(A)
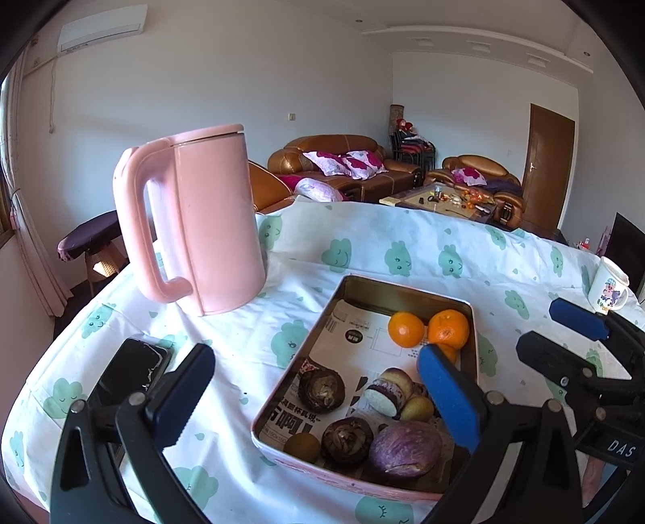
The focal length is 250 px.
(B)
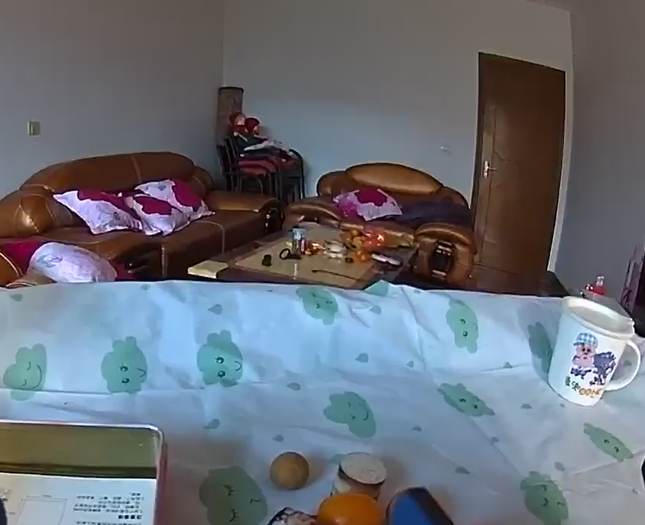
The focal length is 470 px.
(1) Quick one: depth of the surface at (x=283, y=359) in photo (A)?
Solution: That's 230 millimetres.
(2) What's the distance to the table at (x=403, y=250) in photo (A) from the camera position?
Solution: 382 millimetres, roughly.
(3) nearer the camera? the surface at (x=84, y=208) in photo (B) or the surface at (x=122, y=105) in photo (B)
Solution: The surface at (x=84, y=208) in photo (B) is in front.
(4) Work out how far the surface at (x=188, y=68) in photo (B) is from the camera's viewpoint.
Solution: Depth: 4077 millimetres.
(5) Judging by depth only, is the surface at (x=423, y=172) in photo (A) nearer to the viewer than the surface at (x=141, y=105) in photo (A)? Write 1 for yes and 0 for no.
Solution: 0
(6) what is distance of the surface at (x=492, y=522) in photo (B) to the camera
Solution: Depth: 276 millimetres.
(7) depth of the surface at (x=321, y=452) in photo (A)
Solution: It's roughly 146 millimetres from the lens.
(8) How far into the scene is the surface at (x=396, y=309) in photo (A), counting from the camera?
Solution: Approximately 279 millimetres.
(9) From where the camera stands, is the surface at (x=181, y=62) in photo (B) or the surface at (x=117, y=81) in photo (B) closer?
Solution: Closer: the surface at (x=117, y=81) in photo (B)
